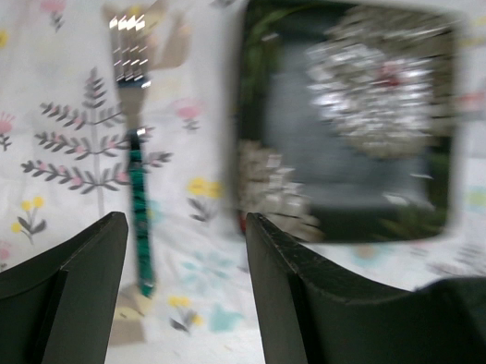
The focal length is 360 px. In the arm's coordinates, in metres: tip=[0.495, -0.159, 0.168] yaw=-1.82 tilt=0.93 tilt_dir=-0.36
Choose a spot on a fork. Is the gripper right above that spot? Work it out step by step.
Fork: at (132, 138)
Spot straight below the gripper: (164, 205)
Offset right in the image ~ -0.025 m
Offset up in the image ~ 0.053 m
Image right, in the arm's axes = (cos(yaw), sin(yaw)) = (cos(-1.82), sin(-1.82)) = (-0.247, -0.969)
Image up, in the arm's axes = (-sin(yaw), cos(yaw)) = (0.969, -0.247)
Move = offset right * image right + offset up * image up = -0.025 * (-0.247, -0.969) + 0.053 * (0.969, -0.247) = (0.058, 0.011) m
Goal = tip + move = (0.495, -0.159) + (0.058, 0.011) = (0.553, -0.148) m
Distance to move = sqrt(0.058**2 + 0.011**2) = 0.059 m
Lined up (within 0.02 m)? 0.059 >= 0.02, so no
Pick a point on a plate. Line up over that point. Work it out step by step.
Plate: at (353, 119)
Spot straight below the gripper: (164, 205)
Offset right in the image ~ 0.160 m
Offset up in the image ~ 0.072 m
Image right, in the arm's axes = (cos(yaw), sin(yaw)) = (cos(-1.82), sin(-1.82)) = (-0.247, -0.969)
Image up, in the arm's axes = (-sin(yaw), cos(yaw)) = (0.969, -0.247)
Move = offset right * image right + offset up * image up = 0.160 * (-0.247, -0.969) + 0.072 * (0.969, -0.247) = (0.030, -0.173) m
Goal = tip + move = (0.495, -0.159) + (0.030, -0.173) = (0.525, -0.332) m
Distance to move = sqrt(0.030**2 + (-0.173)**2) = 0.176 m
Lined up already (within 0.02 m)? 0.176 >= 0.02, so no
